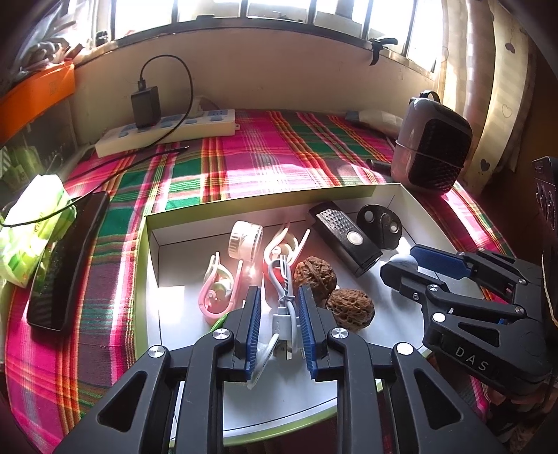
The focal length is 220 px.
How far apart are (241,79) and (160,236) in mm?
383

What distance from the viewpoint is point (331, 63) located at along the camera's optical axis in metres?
0.351

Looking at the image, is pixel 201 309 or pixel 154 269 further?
pixel 154 269

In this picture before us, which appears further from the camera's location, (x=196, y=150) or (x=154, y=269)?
(x=196, y=150)

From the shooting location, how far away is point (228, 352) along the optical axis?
0.237ft

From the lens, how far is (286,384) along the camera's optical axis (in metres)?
0.106

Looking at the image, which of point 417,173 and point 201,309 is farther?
point 417,173

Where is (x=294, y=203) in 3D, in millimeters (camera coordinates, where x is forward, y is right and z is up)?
(172, 13, 28)

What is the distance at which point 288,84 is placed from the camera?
1.253ft

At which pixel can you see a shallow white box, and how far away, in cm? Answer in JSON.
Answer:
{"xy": [261, 200], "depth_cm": 16.1}

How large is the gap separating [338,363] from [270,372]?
0.204 feet

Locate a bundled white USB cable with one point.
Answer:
(284,314)

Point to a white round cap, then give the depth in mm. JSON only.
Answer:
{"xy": [244, 240], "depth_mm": 143}

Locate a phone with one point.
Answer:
(66, 262)

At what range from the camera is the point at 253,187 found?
0.221 meters

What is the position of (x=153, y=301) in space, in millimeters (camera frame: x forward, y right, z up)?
(121, -83, -43)

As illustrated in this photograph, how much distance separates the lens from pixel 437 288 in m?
0.100

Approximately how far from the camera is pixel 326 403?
0.098 m

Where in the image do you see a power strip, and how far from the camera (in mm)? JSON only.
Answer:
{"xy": [167, 132], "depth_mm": 274}

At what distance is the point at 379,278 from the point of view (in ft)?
0.529

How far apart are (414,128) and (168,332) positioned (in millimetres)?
316

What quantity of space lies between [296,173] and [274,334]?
0.191 m
